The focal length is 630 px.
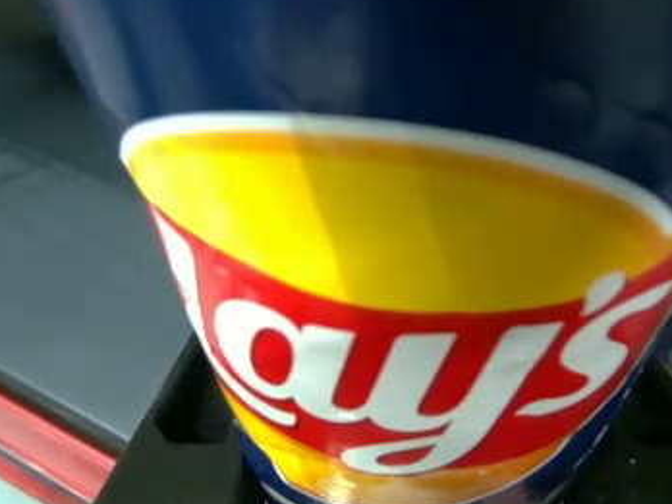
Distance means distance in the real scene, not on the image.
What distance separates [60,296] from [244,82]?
35.3 cm

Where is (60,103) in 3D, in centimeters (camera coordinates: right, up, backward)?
(-19.1, 10.3, -44.5)

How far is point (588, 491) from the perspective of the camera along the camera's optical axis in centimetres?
8.4

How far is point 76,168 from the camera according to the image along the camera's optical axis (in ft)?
1.34

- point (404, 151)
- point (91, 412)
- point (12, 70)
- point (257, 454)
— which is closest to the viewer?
point (404, 151)

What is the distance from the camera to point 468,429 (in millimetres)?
60

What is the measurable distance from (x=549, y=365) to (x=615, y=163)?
0.83 inches

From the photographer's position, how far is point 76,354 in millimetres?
337

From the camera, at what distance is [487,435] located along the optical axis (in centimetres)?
6.2

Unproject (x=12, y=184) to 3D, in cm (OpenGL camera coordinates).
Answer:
(-20.6, 4.3, -40.8)

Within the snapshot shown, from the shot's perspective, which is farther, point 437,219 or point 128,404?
point 128,404

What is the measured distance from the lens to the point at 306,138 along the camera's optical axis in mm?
42

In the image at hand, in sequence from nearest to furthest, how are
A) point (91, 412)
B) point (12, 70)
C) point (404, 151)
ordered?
point (404, 151)
point (91, 412)
point (12, 70)

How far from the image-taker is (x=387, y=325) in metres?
0.05

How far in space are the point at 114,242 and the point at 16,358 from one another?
83mm

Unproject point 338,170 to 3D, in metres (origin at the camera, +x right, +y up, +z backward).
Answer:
(0.000, 0.005, -0.043)

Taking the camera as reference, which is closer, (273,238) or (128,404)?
(273,238)

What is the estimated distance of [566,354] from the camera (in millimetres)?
55

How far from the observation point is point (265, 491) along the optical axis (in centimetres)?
8.2

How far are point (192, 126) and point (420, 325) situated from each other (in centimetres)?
2.3

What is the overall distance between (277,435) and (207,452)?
1.7 cm

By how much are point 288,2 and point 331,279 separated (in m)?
0.02
